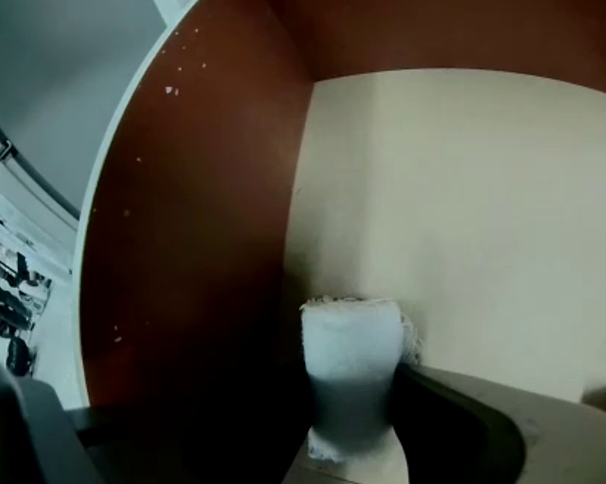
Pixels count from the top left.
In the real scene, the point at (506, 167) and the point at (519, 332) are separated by 105 millimeters, point to point.
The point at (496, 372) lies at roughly 88 millimeters from the camera.
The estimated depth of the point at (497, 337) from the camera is 92 millimeters.
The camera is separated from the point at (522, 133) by 95 millimeters.
